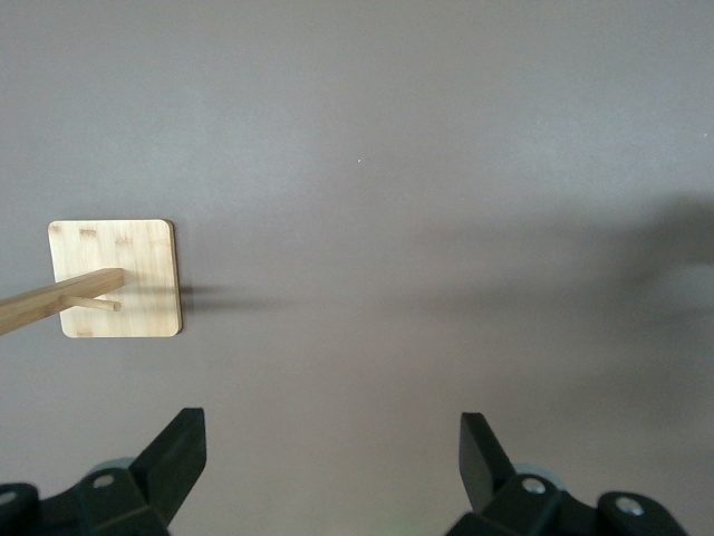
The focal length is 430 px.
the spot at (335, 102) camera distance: 55 centimeters.
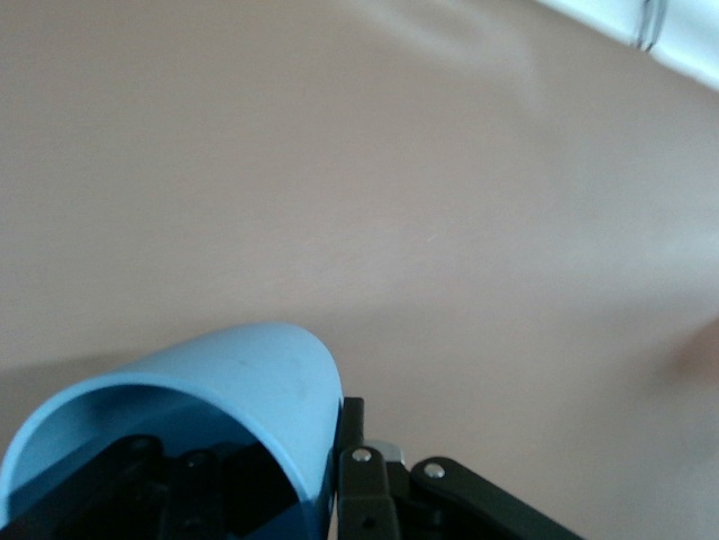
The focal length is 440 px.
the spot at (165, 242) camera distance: 27 centimeters.
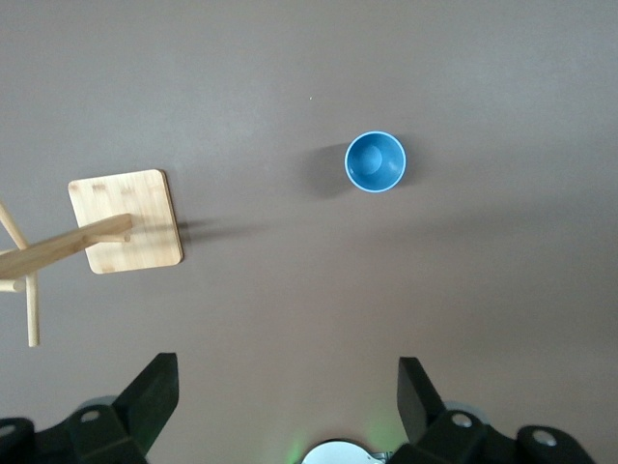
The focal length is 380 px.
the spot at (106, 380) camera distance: 69 centimeters.
